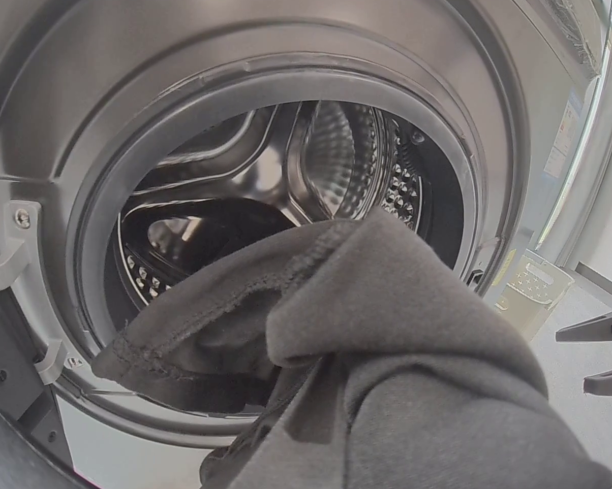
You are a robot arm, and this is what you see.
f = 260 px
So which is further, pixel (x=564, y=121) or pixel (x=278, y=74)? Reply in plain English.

In this photo, of pixel (x=564, y=121) and pixel (x=278, y=74), the more distant one is pixel (x=564, y=121).

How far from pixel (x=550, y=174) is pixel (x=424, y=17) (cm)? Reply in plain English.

The real-world distance between pixel (x=424, y=17) and pixel (x=550, y=174) is approximately 25.3 centimeters.

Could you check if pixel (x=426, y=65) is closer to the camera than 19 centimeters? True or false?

True

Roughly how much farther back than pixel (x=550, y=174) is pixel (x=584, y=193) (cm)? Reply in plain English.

The range offset of pixel (x=584, y=193) beyond pixel (x=550, y=174) is 94.7 centimeters.

